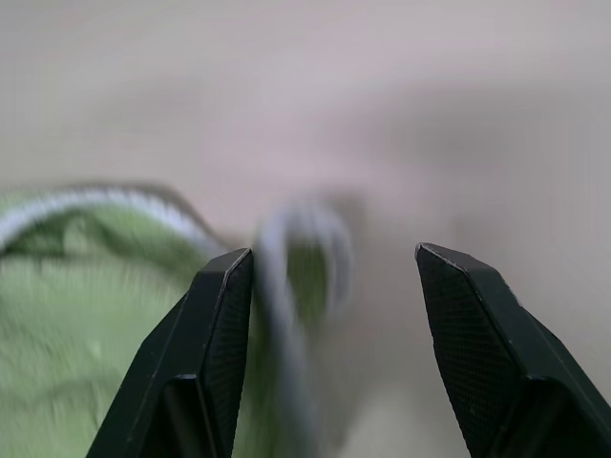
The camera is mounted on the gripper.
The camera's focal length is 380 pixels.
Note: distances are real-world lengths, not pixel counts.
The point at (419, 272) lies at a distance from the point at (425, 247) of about 8 millimeters.
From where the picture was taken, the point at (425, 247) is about 96 millimeters away.
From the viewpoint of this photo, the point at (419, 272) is 100 millimeters away.
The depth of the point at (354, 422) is 97 millimeters.
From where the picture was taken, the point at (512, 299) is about 68 millimeters away.
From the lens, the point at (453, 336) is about 79 millimeters away.
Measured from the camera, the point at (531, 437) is 61 millimeters away.
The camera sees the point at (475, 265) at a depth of 77 millimeters.
